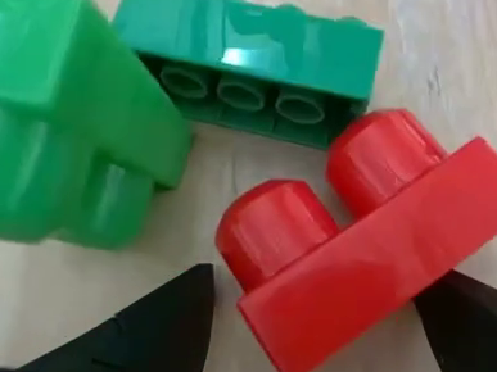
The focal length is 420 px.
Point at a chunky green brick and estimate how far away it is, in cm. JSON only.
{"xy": [17, 109], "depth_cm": 5.8}
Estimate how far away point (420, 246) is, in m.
0.078
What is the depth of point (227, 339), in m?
0.107
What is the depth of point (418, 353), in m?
0.104
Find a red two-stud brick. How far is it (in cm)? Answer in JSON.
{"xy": [376, 257], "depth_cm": 7.8}
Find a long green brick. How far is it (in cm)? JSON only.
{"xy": [245, 72], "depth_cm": 9.1}
